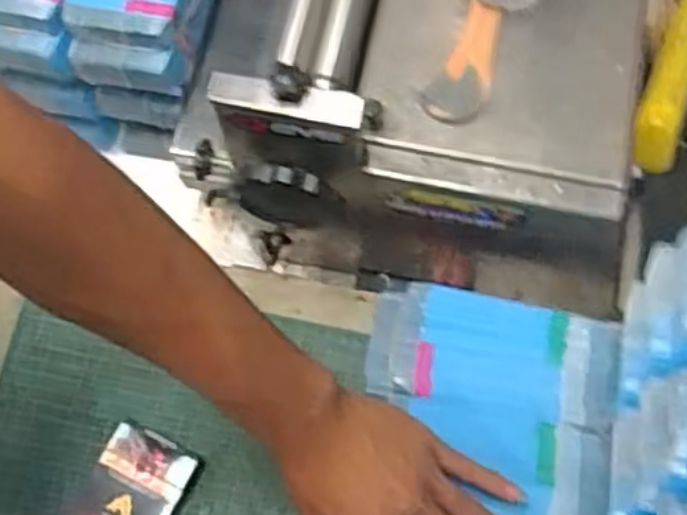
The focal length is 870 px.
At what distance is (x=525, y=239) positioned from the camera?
71.9cm

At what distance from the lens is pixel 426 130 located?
0.57 meters

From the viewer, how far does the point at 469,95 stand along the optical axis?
579 millimetres

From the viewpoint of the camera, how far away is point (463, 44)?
0.59 m

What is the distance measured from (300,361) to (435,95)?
0.21m

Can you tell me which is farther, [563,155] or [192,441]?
[192,441]

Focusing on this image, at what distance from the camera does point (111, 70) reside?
2.195 feet

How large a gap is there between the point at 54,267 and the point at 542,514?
34.7 centimetres

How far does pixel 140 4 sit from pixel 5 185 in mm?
336

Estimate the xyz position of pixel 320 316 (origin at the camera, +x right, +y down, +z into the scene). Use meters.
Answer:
(-0.017, 0.044, 0.657)

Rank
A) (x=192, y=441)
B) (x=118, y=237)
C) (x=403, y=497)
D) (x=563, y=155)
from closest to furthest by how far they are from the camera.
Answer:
1. (x=118, y=237)
2. (x=403, y=497)
3. (x=563, y=155)
4. (x=192, y=441)

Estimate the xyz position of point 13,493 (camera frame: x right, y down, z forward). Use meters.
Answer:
(-0.225, 0.161, 0.604)

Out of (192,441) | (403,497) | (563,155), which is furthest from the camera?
(192,441)

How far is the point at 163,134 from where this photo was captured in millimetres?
751

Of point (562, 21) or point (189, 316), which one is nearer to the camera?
point (189, 316)

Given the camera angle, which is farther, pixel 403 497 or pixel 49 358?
pixel 49 358

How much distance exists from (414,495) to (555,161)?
230mm

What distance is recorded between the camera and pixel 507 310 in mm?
599

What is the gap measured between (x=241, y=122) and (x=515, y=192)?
7.09 inches

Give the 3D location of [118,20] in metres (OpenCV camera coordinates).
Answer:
(-0.166, -0.175, 0.647)

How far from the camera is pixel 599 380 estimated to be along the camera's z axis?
582mm

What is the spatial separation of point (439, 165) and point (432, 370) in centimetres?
13.9

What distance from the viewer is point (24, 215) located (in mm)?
363
